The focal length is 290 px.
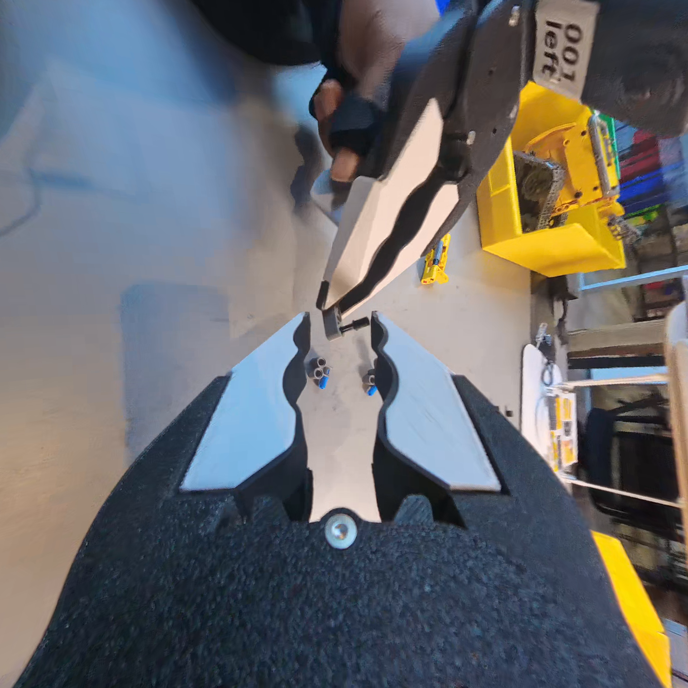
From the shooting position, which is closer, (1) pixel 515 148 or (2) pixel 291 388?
(2) pixel 291 388

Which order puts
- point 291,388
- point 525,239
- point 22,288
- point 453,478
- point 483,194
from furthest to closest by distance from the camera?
1. point 483,194
2. point 525,239
3. point 22,288
4. point 291,388
5. point 453,478

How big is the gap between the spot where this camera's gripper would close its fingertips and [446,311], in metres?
0.198

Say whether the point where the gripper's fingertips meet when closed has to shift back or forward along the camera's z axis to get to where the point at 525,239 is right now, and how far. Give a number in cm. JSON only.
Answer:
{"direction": "forward", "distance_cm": 19.0}

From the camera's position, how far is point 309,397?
19.6cm

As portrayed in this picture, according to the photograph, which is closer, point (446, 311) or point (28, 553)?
point (28, 553)

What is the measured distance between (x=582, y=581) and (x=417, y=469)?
0.031 meters

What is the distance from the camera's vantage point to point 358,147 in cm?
13.8

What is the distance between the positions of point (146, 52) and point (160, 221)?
93 millimetres

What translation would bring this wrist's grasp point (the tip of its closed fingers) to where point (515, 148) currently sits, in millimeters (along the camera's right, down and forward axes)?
(269, -292, 300)

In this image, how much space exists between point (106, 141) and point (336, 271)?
5.04 inches

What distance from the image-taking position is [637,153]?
3.654 metres

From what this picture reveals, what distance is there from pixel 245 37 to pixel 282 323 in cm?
18.4

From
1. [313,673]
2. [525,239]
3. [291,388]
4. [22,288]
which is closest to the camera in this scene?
[313,673]

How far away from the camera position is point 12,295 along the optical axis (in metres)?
0.115

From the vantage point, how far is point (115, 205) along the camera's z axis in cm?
14.0

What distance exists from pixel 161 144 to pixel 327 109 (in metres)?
0.094

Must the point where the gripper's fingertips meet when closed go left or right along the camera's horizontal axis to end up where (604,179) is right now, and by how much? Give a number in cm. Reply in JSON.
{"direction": "right", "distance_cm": 30.7}

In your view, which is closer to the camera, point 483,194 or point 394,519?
point 394,519

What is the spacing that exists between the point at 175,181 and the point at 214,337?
87 mm

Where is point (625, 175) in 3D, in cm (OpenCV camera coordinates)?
(359.3, -214.8, 368.5)

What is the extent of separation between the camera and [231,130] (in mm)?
181

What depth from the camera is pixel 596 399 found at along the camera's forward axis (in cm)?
318.2

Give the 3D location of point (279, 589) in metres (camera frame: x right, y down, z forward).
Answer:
(-0.010, 0.038, 0.045)

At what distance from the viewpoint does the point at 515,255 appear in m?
0.409

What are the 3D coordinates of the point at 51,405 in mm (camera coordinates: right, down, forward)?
(-120, 25, 119)

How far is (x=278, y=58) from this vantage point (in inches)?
8.00
